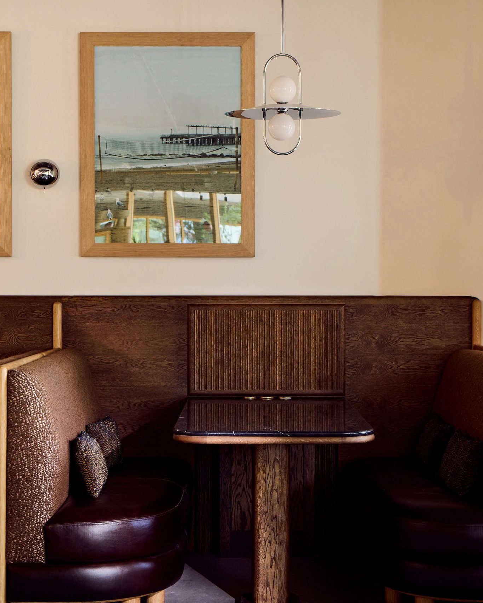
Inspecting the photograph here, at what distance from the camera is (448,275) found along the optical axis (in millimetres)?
4040

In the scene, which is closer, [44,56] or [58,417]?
[58,417]

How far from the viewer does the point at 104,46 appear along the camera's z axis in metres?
4.00

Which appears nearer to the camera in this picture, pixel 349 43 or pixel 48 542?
pixel 48 542

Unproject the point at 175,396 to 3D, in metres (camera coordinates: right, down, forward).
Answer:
(-0.35, 0.51, 4.02)

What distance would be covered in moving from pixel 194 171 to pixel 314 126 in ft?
2.27

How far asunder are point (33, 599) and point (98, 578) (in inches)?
10.4

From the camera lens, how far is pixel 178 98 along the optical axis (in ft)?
13.1

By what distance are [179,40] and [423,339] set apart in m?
2.05

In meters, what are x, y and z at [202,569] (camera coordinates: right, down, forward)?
(-0.19, 1.33, 3.71)

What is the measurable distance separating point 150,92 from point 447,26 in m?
1.61

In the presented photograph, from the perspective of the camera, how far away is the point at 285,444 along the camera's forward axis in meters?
3.04

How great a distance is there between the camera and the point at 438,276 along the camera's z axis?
13.3 feet

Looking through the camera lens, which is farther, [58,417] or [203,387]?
[203,387]

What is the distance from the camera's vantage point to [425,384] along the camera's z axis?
4.02 meters

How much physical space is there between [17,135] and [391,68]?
2.03 metres

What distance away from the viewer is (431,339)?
4019 mm

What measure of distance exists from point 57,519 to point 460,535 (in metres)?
1.57

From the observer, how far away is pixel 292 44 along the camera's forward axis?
4.02 meters

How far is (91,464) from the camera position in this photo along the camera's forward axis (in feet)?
10.3

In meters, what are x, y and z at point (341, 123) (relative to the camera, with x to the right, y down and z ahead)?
(0.54, -0.96, 4.04)
